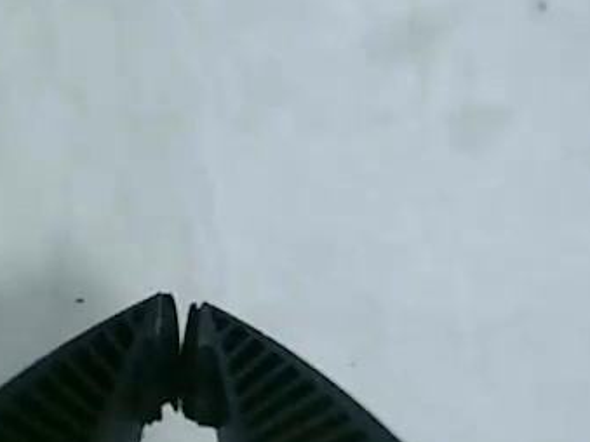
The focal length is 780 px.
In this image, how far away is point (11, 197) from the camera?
0.459 feet

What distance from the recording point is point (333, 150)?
16.2cm

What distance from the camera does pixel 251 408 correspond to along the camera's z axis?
0.10m

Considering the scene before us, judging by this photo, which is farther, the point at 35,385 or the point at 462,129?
the point at 462,129

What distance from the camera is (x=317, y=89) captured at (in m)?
0.16

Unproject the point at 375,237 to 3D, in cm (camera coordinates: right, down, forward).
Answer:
(1.6, 0.3, 16.3)

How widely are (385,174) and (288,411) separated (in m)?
0.07

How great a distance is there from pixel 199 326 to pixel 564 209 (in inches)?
3.72

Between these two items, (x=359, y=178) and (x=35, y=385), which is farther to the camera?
(x=359, y=178)

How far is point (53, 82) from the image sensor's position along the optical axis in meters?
0.14

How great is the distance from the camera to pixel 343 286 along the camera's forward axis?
0.523 feet

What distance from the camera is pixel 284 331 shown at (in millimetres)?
154

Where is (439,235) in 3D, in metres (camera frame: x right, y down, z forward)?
(0.030, 0.003, 0.167)

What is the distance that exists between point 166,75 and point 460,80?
6.4 centimetres

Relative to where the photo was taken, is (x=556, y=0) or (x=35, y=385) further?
(x=556, y=0)

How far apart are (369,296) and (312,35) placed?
5.5 centimetres

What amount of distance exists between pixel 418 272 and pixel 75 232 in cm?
7.0

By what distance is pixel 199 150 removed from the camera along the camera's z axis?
15.2 centimetres

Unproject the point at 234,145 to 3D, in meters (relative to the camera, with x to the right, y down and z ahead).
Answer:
(-0.012, -0.015, 0.155)

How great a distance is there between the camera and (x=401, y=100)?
168 mm

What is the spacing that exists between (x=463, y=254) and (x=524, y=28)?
0.05 meters
